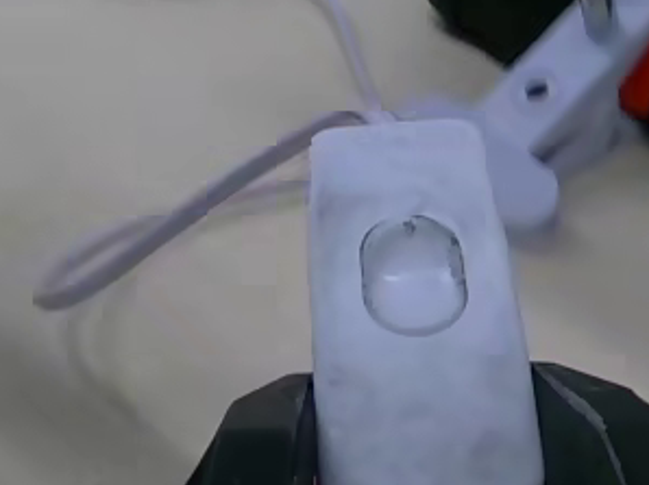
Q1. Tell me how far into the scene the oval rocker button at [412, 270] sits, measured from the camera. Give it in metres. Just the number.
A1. 0.100

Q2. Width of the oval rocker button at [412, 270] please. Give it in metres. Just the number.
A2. 0.012

